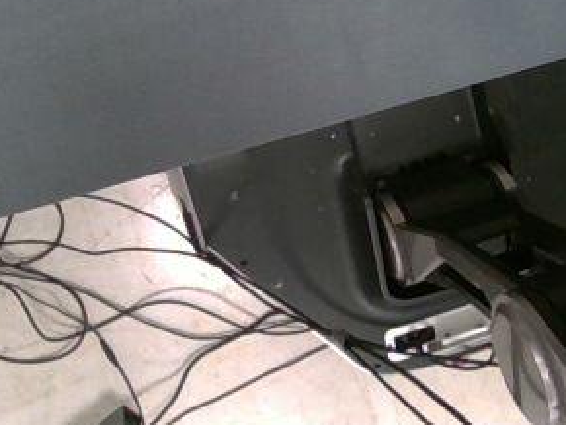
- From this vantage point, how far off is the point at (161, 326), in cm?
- About 155.2 centimeters.
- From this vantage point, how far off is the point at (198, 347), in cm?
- About 159.6 centimeters.
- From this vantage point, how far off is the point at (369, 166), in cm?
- About 106.4 centimeters.
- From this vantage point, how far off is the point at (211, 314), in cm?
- About 156.4 centimeters.
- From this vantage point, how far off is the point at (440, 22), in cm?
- About 30.5 centimeters.
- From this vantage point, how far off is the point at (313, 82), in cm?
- About 30.6 centimeters.
